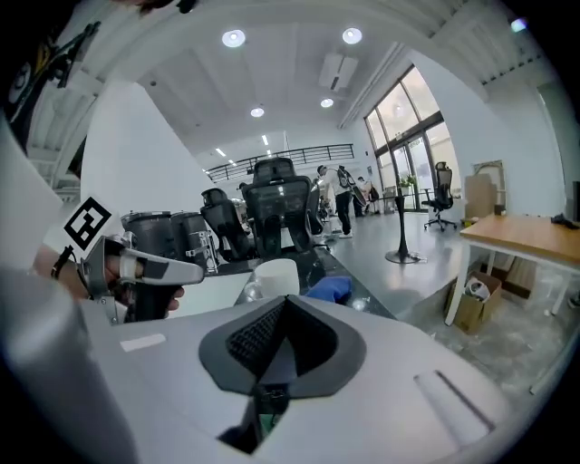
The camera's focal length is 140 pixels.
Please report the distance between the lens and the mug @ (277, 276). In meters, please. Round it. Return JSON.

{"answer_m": 0.2}

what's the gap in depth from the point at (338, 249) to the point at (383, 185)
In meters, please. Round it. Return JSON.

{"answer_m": 2.6}

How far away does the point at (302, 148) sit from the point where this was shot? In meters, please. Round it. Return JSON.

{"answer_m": 5.5}

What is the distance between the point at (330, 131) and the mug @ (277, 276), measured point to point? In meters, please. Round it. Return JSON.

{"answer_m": 6.9}

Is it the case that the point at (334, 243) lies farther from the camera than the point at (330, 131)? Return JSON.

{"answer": false}

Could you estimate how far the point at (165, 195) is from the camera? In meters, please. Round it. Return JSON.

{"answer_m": 1.8}

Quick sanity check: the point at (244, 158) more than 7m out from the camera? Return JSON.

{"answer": false}

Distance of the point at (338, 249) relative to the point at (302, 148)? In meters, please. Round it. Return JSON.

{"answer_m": 5.1}

